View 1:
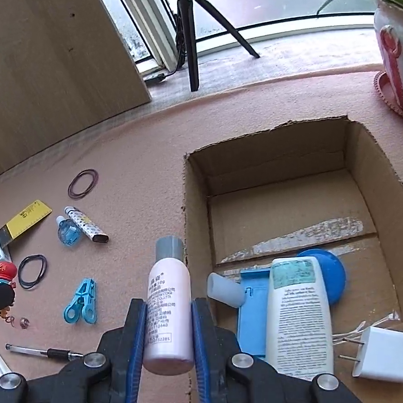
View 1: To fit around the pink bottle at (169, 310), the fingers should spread 0.02 metres.
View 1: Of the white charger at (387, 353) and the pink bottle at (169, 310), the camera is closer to the pink bottle.
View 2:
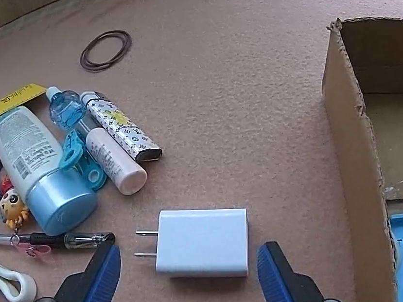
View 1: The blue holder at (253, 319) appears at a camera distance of 0.20 metres.
